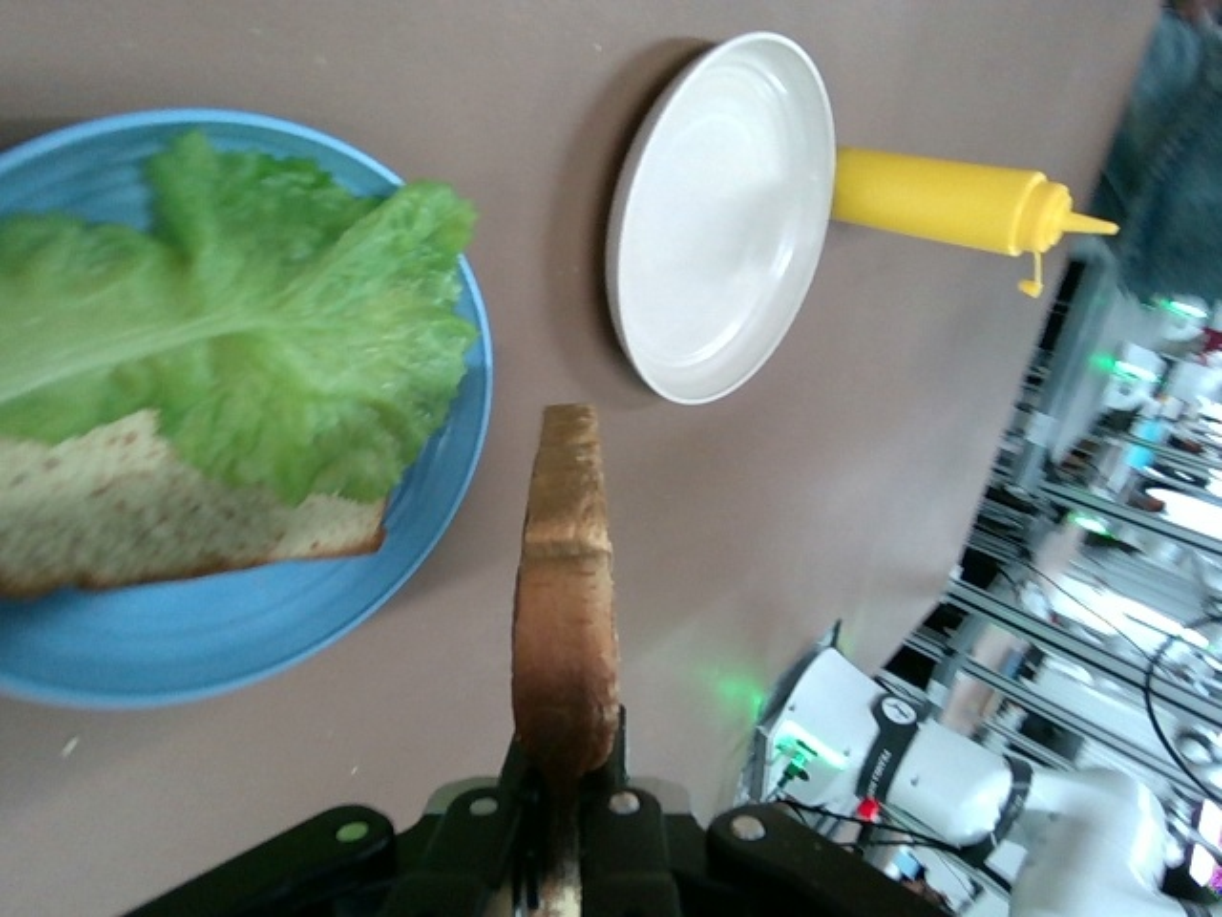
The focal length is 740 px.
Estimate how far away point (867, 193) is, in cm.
47.0
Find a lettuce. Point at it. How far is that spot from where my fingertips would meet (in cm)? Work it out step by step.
Where the fingertips would meet: pixel (570, 746), depth ≈ 16.4 cm
Lettuce: pixel (287, 329), depth ≈ 23.2 cm
Ahead = object depth - fingertip depth = 23.2 - 16.4 = 6.8 cm
Right of the fingertips ≈ -9.3 cm
Down from the fingertips ≈ -10.5 cm
Total distance = √(ahead² + right² + down²) = √(6.8² + (-9.3)² + (-10.5)²) = 15.6 cm
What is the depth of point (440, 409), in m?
0.290
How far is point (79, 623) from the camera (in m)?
0.241
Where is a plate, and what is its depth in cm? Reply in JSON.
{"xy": [159, 644], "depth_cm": 26.4}
